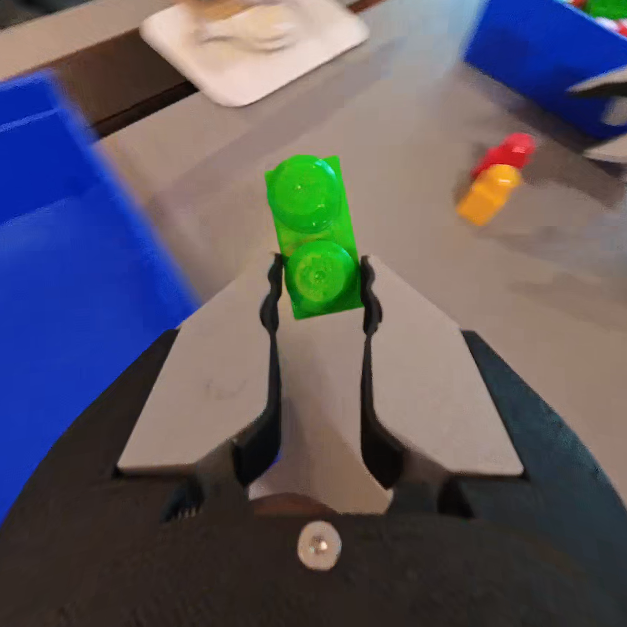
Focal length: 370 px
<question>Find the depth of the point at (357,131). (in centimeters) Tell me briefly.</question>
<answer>Seen from the camera, the point at (357,131) lies at a depth of 39 cm.</answer>
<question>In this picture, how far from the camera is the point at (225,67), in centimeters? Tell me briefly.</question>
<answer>The camera is separated from the point at (225,67) by 39 cm.</answer>
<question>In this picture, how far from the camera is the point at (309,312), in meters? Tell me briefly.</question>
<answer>Relative to the camera, the point at (309,312) sits at a depth of 0.15 m.</answer>
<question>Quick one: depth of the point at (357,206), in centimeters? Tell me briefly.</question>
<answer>The distance between the lens and the point at (357,206) is 36 cm.</answer>
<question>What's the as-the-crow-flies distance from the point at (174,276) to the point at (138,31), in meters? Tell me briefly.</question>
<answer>The point at (174,276) and the point at (138,31) are 0.37 m apart.</answer>
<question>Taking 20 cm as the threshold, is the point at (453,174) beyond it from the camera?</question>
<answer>yes</answer>
